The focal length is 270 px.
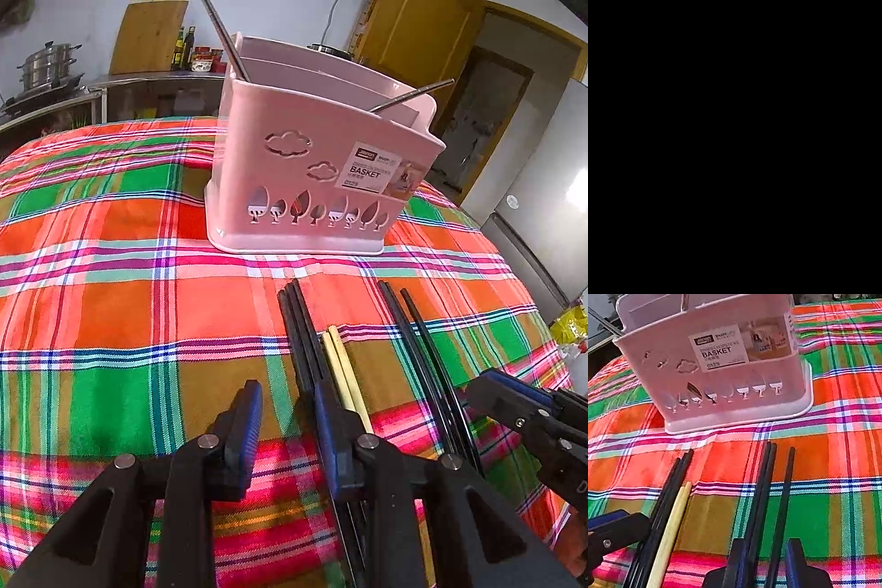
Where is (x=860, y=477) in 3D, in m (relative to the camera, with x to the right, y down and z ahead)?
(0.078, 0.021, 0.157)

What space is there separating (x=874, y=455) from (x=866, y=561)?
7.5 cm

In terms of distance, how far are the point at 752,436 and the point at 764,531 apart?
8.7 centimetres

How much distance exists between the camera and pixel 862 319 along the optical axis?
320 mm

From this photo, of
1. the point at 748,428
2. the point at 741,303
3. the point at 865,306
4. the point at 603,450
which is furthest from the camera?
the point at 865,306

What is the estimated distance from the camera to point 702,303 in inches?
8.43

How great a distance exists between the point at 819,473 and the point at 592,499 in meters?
0.209

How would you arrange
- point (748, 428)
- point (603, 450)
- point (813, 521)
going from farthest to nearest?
point (603, 450) > point (748, 428) > point (813, 521)

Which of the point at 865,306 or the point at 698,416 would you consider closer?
the point at 698,416

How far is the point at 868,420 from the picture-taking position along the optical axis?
0.190 metres

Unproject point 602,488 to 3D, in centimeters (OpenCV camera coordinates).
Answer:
(-13.0, 4.2, 24.2)

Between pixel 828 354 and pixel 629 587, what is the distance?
286mm

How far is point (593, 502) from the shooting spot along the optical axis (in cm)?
23.3

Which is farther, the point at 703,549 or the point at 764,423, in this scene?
the point at 764,423

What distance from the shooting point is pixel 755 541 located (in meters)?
0.150

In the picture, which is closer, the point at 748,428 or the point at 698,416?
the point at 748,428

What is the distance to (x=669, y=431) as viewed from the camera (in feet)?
0.884

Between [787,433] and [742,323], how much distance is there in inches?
3.57

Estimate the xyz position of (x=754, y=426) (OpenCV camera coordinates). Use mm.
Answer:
(17, -13, 232)

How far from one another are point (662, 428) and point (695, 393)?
0.067 meters

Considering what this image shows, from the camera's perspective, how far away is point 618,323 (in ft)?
4.038

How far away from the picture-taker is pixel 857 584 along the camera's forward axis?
0.111m

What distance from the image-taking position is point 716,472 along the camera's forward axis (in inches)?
7.99
